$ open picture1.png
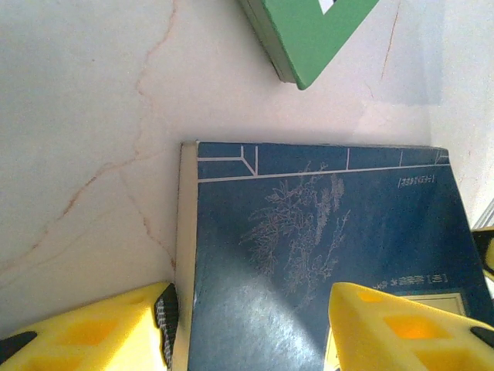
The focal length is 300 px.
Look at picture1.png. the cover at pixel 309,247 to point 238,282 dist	0.034 m.
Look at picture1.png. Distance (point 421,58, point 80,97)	0.166 m.
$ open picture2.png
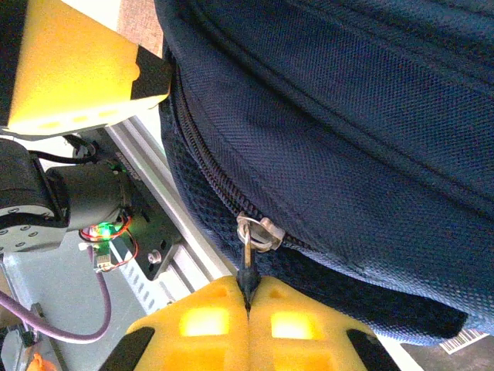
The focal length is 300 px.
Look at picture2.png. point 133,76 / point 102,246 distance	0.254 m.
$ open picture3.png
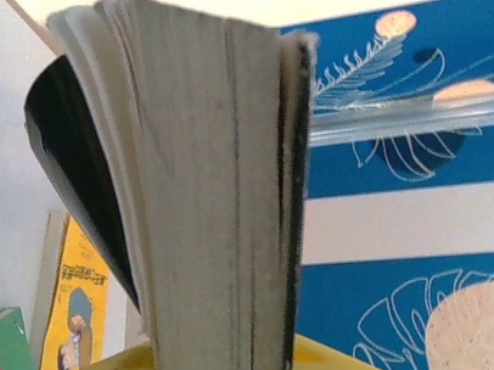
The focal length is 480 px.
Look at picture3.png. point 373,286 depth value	0.767 m.
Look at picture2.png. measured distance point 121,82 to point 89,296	0.395 m.
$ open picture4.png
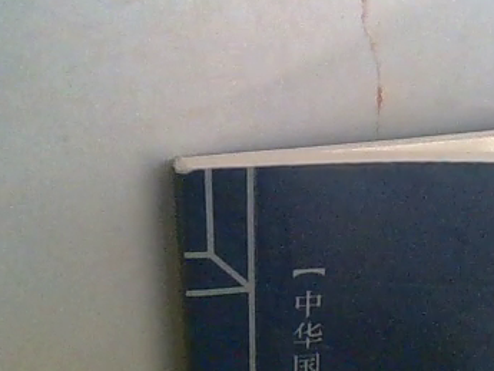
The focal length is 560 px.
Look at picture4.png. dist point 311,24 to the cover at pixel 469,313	0.051 m.
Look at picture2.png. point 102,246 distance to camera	0.326 m.
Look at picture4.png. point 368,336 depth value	0.081 m.
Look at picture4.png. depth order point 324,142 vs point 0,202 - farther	Point 324,142.
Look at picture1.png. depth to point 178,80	0.077 m.
